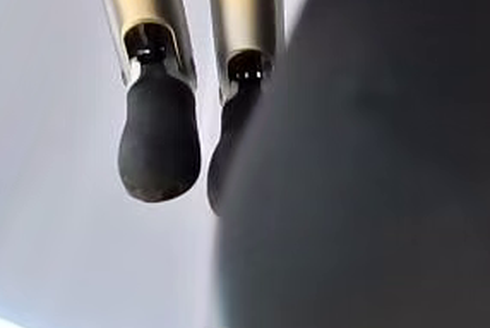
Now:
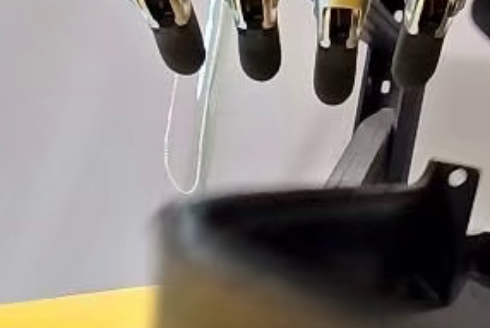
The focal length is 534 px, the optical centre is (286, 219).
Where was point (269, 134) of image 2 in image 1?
hidden
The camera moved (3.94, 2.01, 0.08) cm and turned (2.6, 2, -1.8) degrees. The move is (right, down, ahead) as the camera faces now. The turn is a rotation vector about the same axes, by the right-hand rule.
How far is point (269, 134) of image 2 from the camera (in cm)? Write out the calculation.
In image 1: hidden, so can't triangulate
Depth ≈ 91.1 cm
